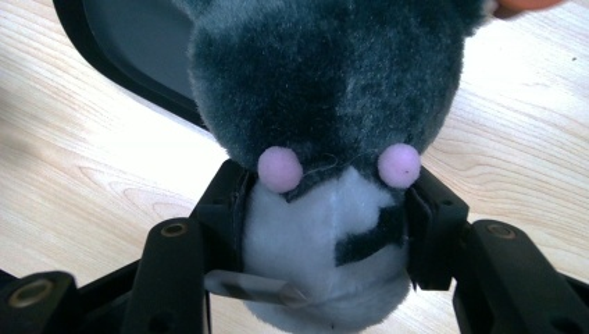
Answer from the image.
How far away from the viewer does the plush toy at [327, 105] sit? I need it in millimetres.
It's about 57 millimetres away.
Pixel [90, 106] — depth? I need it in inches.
I'd estimate 10.2 inches.
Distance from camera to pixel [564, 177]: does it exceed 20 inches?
no
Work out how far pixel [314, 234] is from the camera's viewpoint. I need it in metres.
It's 0.060 metres away.
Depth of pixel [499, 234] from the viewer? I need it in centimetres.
Its depth is about 6.7 centimetres.
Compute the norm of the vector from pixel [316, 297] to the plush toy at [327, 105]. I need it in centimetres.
Around 3.9 centimetres, point to point.
